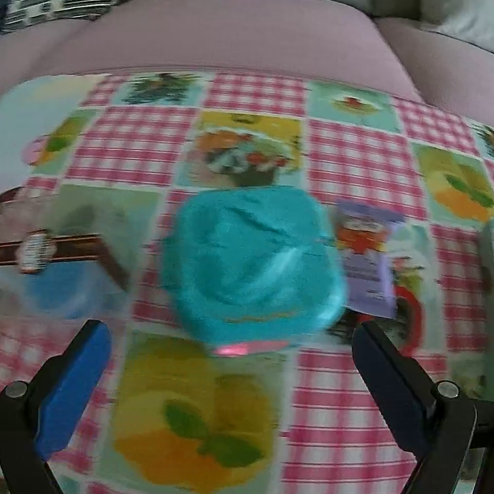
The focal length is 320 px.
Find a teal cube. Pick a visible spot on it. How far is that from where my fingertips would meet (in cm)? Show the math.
Where the fingertips would meet: pixel (228, 319), depth ≈ 13.1 cm
Teal cube: pixel (254, 259), depth ≈ 14.3 cm
Forward = object depth − fingertip depth = 14.3 − 13.1 = 1.2 cm
Right of the fingertips ≈ 1.2 cm
Down from the fingertips ≈ -2.5 cm
Straight-line distance = √(forward² + right² + down²) = √(1.2² + 1.2² + (-2.5)²) = 3.0 cm
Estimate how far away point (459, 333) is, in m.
0.199
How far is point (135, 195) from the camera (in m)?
0.279
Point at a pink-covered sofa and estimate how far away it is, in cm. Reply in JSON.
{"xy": [231, 33], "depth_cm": 48.5}
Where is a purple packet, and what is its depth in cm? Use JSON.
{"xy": [365, 264], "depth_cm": 20.6}
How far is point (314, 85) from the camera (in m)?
0.372
